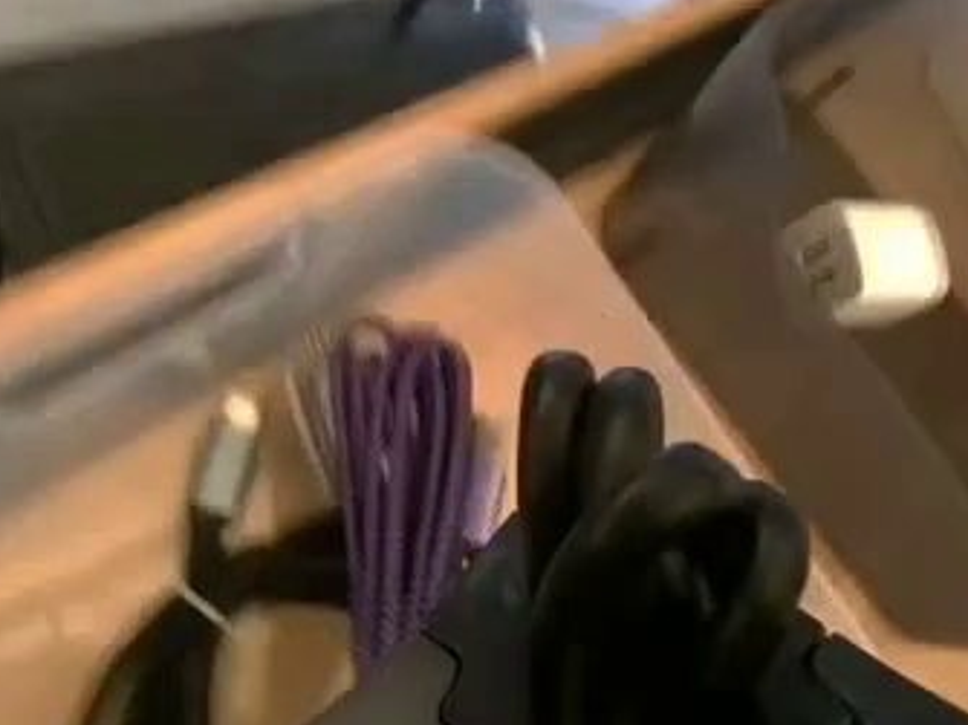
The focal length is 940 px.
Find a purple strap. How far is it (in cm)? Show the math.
Pixel: (400, 368)
Opposite edges: (342, 498), (471, 490)
Span in the image = √((471 − 342)² + (498 − 490)²) = 129 px
True span ≈ 2.6 cm
Depth = focal length × true span / span in the image = 940 × 2.6 / 129 = 18.9 cm
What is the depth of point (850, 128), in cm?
34.5
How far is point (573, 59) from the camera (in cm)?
27.7
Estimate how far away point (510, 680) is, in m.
0.065
